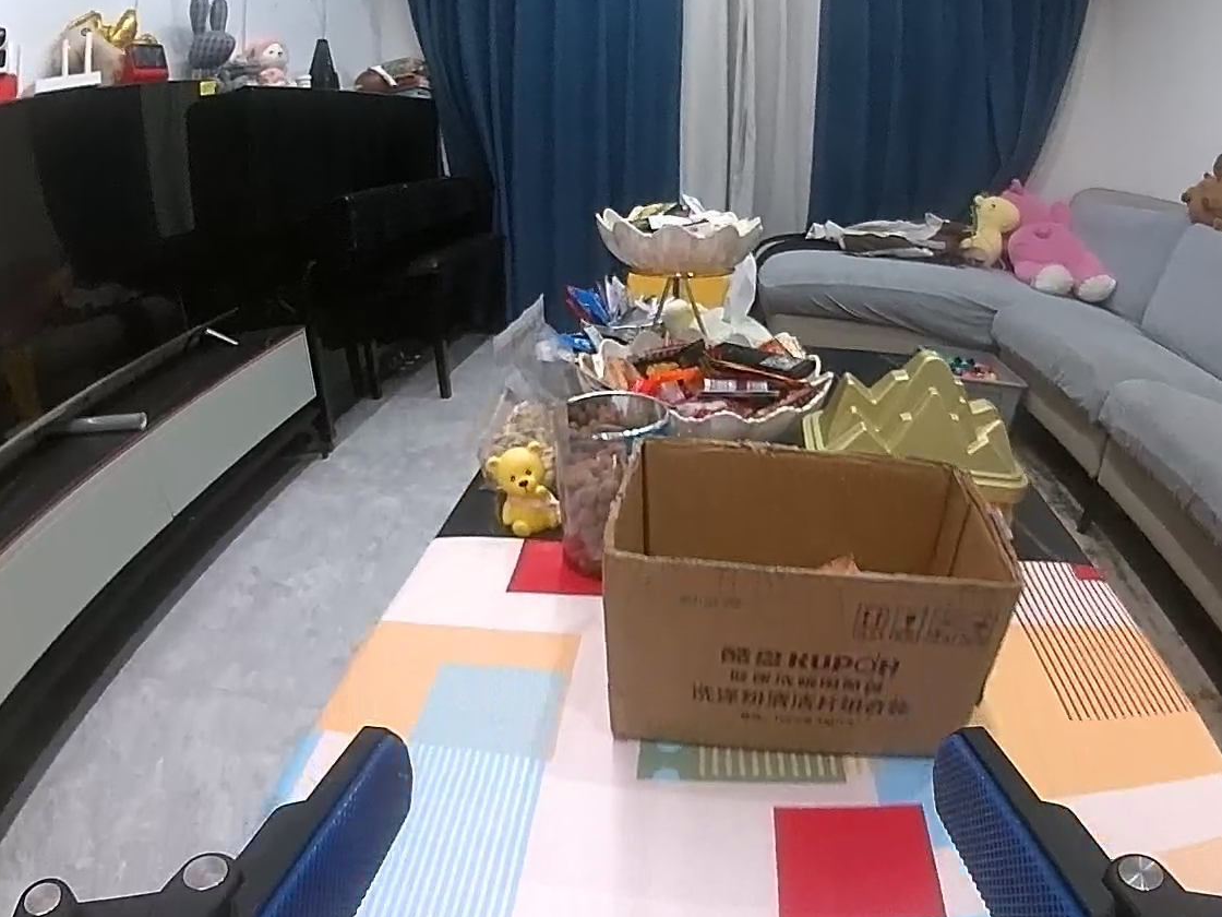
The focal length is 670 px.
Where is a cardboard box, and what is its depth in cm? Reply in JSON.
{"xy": [737, 639], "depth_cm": 37.0}
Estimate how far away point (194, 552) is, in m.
1.286
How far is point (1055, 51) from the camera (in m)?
1.982
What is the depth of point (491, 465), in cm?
62.5
